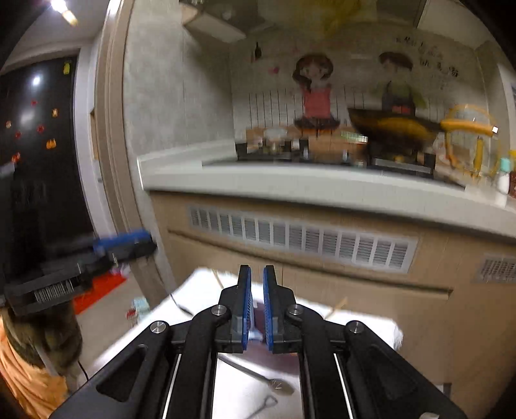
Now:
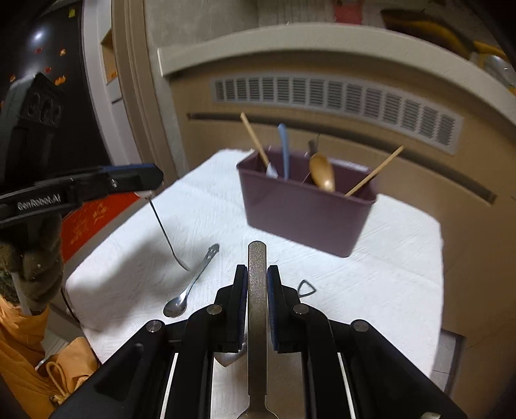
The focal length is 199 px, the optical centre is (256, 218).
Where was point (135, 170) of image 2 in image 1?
moved
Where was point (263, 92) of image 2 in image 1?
[233, 227]
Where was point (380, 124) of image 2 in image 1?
[336, 260]
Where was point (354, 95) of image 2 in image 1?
[312, 236]
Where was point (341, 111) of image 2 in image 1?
[302, 249]
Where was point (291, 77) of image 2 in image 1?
[256, 218]
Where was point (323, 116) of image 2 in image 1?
[286, 254]
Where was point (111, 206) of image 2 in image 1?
[97, 284]
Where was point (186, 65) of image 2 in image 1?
[163, 186]
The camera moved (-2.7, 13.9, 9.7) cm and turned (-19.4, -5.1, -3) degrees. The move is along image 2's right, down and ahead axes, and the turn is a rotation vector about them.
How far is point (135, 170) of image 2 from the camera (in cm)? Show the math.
In image 1: it moved, so can't triangulate
Depth ~ 12.1 cm
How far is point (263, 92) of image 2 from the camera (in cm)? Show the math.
In image 1: (233, 227)
Lens distortion: too large to triangulate
Depth ~ 38.5 cm
